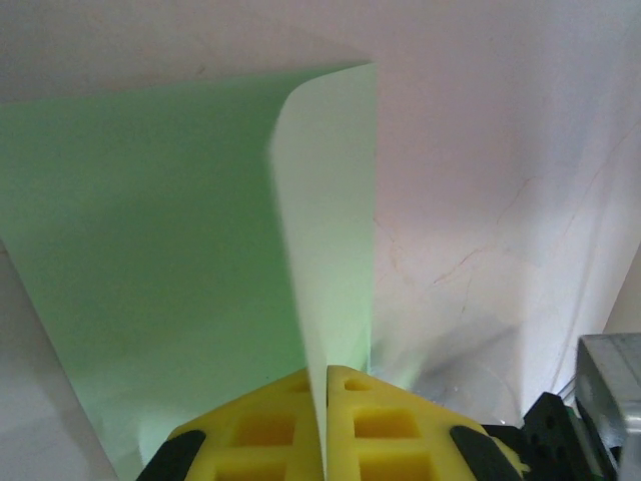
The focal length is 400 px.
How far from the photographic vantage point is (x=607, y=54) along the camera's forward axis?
22.7cm

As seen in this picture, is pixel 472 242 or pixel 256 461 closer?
pixel 256 461

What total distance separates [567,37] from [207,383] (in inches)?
8.62

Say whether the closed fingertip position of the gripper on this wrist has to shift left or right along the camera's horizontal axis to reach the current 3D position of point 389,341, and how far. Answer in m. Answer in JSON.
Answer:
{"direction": "right", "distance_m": 0.029}

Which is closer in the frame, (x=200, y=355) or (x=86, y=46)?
(x=86, y=46)

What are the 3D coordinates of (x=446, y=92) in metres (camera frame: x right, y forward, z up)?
(0.045, 0.142, 0.053)

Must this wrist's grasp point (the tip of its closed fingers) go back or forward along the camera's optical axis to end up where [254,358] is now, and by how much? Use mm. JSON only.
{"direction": "forward", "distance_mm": 28}

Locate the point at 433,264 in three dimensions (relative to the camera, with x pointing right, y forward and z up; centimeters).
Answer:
(5.0, 17.7, -1.1)

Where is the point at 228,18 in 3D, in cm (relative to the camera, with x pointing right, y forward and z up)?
(-2.0, 8.5, 4.8)

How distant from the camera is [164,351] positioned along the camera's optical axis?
3.95 inches

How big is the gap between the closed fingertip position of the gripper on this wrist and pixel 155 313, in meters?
0.045

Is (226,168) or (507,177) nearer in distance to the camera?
(226,168)

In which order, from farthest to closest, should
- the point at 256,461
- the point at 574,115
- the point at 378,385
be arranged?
1. the point at 574,115
2. the point at 378,385
3. the point at 256,461

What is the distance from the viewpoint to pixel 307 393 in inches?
3.02

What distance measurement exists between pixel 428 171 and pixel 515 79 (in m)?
0.064

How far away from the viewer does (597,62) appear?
0.726 feet

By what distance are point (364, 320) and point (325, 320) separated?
0.024 m

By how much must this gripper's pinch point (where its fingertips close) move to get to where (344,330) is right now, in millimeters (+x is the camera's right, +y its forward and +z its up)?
(7, 56, 1)

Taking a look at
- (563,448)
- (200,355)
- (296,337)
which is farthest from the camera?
(563,448)

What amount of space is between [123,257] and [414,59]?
10.4 cm

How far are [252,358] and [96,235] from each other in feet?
0.198

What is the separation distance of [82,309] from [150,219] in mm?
24

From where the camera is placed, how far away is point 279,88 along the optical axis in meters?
0.098

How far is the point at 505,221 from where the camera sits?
21.2cm

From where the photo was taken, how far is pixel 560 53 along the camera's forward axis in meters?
0.189

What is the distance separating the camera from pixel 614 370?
138 millimetres

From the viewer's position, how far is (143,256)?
0.291 ft
